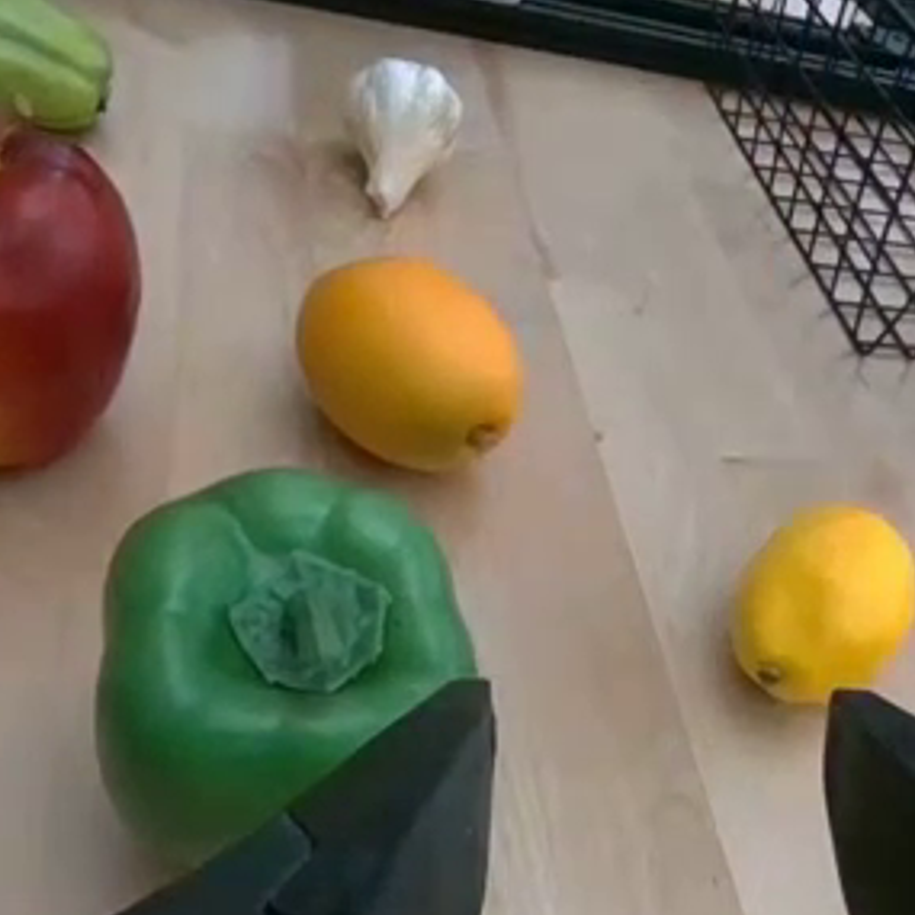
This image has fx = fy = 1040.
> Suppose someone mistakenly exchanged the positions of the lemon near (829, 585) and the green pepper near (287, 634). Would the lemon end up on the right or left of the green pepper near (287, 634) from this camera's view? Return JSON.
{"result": "left"}
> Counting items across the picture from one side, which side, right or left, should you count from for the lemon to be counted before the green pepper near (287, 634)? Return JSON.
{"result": "right"}
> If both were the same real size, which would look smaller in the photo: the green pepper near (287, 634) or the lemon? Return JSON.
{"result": "the lemon"}
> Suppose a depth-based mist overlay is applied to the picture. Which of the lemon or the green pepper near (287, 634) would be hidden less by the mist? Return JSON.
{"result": "the green pepper"}
